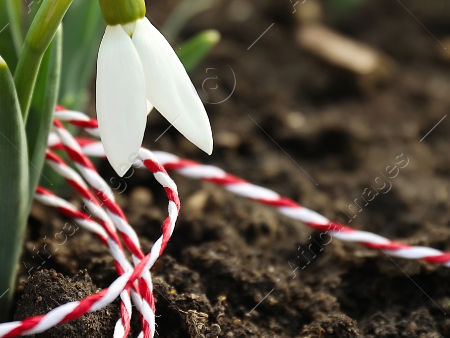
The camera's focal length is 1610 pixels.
(1) Report the depth value at the snowdrop flower located at column 139, row 74. (Unit: cm) Reply in plain English.
Solution: Looks like 27 cm.
